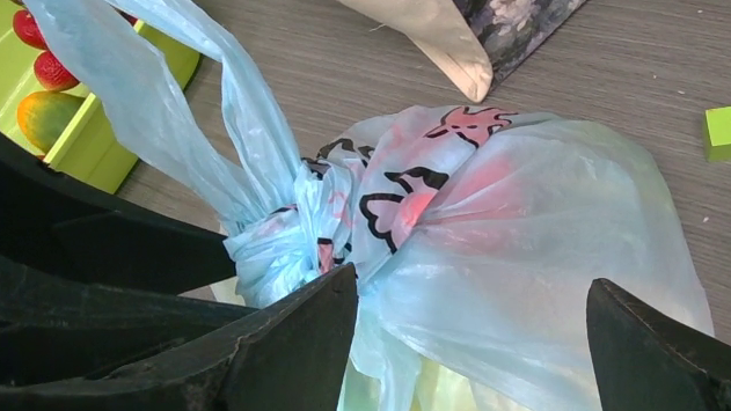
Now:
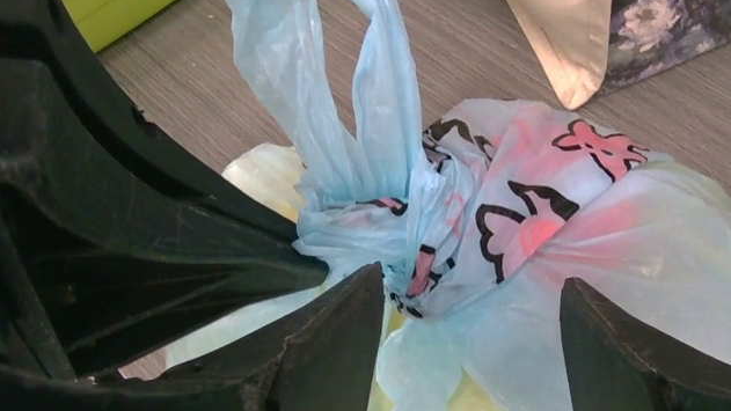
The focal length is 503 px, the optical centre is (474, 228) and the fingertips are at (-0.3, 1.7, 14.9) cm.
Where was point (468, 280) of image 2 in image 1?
[366, 257]
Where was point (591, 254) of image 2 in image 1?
[470, 210]
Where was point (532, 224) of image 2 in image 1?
[410, 200]
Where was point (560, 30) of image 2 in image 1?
[438, 41]
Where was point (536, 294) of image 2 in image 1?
[429, 255]
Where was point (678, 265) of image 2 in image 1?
[546, 199]
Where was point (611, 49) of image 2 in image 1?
[493, 38]
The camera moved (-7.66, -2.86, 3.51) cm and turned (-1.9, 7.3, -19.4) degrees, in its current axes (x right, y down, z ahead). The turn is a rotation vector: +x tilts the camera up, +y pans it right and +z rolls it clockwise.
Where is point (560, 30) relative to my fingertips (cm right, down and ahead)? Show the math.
Same point in image 1: (438, 41)
Lens distortion: small
Without the rotation = (438, 41) rotated by (1.9, -7.3, 19.4) degrees = (442, 8)
Disparity in x = 442 - 560 = -118 px
Pixels from centre = 442 - 474 = -32 px
Depth = (focal length · move right - pixels from centre · move ahead) / disparity = (503 · (-7.66) - (-32) · 3.51) / (-118) = (-3852.98 - (-112.32)) / (-118) = -3740.66 / (-118) = 31.7 cm
Right of the camera = (x - centre x) · depth / focal length = (560 - 474) · 31.7 / 503 = 5.4 cm
Down from the camera = (y - centre y) · depth / focal length = (30 - 228) · 31.7 / 503 = -12.5 cm
From the fingertips = (right, down, depth) - fingertips = (5.4, -12.5, 31.7) - (-0.3, 1.7, 14.9) = (5.7, -14.2, 16.8) cm
Between the fingers? no
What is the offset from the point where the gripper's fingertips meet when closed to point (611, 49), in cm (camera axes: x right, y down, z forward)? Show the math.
Same point in image 1: (493, 38)
Lens distortion: small
Without the rotation = (493, 38) rotated by (1.9, -7.3, 19.4) degrees = (495, 27)
Disparity in x = 495 - 611 = -116 px
Pixels from centre = 495 - 474 = 21 px
Depth = (focal length · move right - pixels from centre · move ahead) / disparity = (503 · (-7.66) - 21 · 3.51) / (-116) = (-3852.98 - 73.71) / (-116) = -3926.69 / (-116) = 33.9 cm
Right of the camera ≈ 9.3 cm
Down from the camera ≈ -12.2 cm
From the fingertips = (right, down, depth) - fingertips = (9.3, -12.2, 33.9) - (-0.3, 1.7, 14.9) = (9.6, -13.9, 19.0) cm
Between the fingers? no
